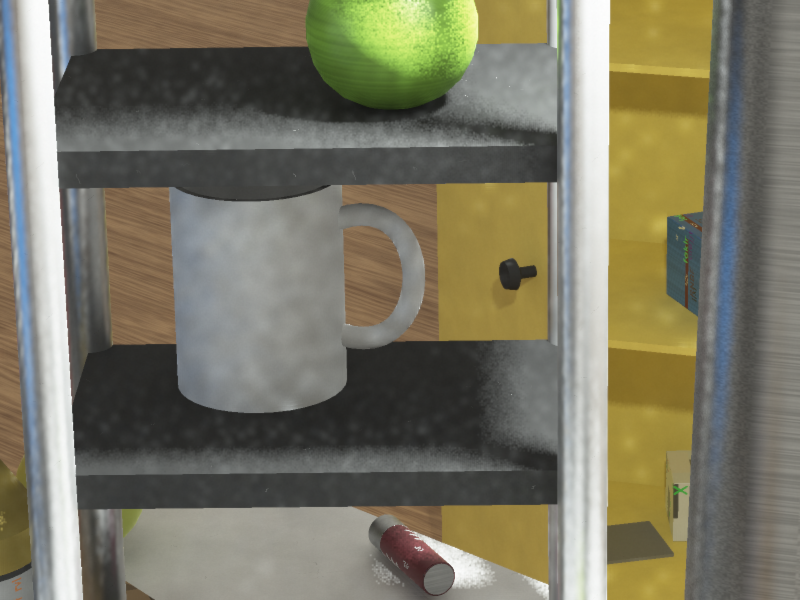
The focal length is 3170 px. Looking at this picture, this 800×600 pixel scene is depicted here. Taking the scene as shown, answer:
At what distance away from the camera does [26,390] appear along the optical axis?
4.261ft

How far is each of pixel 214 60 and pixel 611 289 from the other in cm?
166.4

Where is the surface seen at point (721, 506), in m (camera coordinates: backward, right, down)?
(-1.070, 0.109, 0.070)

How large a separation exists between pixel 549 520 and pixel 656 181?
65.80 inches

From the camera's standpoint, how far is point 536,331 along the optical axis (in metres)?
2.719

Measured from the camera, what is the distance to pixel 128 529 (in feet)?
5.276

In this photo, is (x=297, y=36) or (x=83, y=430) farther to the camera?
(x=297, y=36)

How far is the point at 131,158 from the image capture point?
4.173ft

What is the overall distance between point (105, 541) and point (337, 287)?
0.191m

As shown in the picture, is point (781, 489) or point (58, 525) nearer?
point (781, 489)

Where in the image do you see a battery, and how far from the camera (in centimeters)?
(411, 555), 157.6 centimeters

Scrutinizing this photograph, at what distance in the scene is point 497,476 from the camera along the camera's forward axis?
1.317 metres

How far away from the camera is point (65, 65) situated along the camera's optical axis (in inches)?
55.39

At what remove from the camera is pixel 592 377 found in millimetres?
1291

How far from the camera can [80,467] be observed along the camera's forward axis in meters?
1.328

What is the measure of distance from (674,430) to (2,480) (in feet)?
6.228

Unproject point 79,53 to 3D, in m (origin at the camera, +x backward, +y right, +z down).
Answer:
(-1.405, -0.142, -0.109)

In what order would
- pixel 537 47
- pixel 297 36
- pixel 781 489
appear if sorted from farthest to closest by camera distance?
pixel 297 36 > pixel 537 47 > pixel 781 489
